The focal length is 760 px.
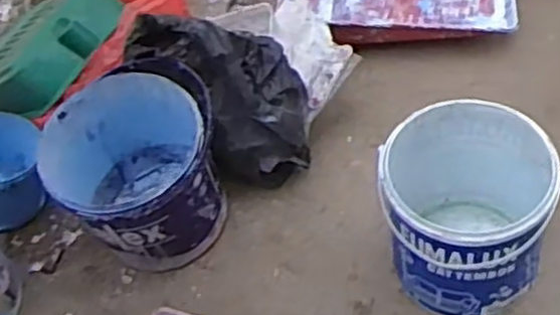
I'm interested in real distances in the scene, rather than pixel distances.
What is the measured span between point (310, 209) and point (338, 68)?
0.20 meters

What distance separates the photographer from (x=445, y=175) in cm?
95.2

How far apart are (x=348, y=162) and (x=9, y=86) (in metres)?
0.50

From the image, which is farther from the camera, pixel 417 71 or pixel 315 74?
pixel 417 71

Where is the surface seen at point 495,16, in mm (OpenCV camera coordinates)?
(338, -221, 1156)

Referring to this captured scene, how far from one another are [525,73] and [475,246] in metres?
0.48

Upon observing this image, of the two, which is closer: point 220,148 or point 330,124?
point 220,148

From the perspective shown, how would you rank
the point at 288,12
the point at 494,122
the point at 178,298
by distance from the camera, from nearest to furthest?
the point at 494,122, the point at 178,298, the point at 288,12

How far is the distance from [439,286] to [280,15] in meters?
0.49

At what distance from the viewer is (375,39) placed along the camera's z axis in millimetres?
1177

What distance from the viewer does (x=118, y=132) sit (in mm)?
1066

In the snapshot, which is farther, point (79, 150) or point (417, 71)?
point (417, 71)

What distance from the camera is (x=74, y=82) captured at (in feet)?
3.61

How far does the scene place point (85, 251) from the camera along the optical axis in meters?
1.14

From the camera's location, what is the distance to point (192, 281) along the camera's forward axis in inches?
40.32

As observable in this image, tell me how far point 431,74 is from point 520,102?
0.490 ft

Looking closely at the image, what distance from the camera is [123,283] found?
1053mm

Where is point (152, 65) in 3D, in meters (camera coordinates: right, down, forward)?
(-0.161, -0.117, 0.988)

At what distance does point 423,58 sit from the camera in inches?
47.21

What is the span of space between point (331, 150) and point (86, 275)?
0.38 metres

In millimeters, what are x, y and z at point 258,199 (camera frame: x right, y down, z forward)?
(-28, 59, 1072)

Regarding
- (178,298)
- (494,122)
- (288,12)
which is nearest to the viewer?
(494,122)

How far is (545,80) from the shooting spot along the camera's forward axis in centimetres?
112.3
